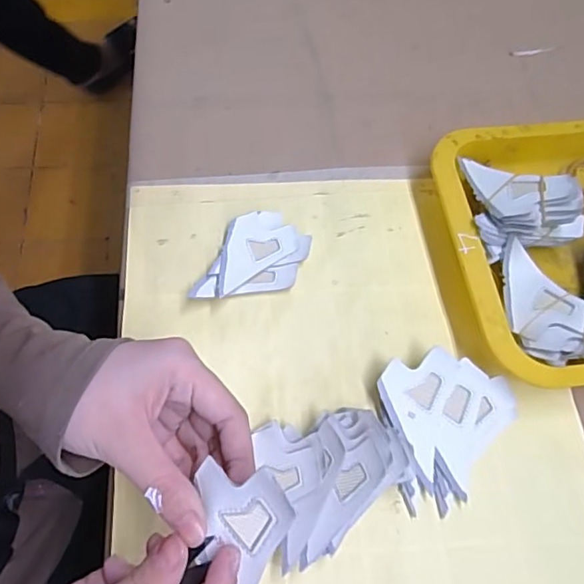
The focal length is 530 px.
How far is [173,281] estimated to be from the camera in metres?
0.410

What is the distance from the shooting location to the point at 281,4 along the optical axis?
0.491m

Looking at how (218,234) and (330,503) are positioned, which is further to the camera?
(218,234)

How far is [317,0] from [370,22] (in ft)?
0.186

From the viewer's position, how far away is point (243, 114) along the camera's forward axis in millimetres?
460

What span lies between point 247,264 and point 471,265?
6.30 inches

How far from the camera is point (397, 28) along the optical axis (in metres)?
0.501

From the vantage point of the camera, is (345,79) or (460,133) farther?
(345,79)

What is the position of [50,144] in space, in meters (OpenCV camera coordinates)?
(-0.586, -0.359, 1.188)

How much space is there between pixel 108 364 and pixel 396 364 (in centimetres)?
20.0

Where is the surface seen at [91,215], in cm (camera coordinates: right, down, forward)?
(-46.3, -17.8, 116.3)

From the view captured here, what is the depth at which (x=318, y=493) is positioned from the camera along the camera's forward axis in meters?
0.358

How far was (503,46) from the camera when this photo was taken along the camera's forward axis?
0.509 metres

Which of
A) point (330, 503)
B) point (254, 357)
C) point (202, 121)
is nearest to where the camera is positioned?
point (330, 503)

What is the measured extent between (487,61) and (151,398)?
44.3cm

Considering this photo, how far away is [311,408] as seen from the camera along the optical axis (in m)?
0.392

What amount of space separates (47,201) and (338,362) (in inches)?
39.06

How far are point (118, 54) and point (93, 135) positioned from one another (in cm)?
20.7

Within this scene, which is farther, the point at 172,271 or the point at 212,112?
the point at 212,112

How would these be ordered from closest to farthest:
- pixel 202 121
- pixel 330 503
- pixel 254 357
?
pixel 330 503, pixel 254 357, pixel 202 121

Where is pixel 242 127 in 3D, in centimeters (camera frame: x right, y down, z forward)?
(-4.5, -14.8, 45.4)

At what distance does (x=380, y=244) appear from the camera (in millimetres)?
436

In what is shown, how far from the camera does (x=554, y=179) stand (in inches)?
15.81
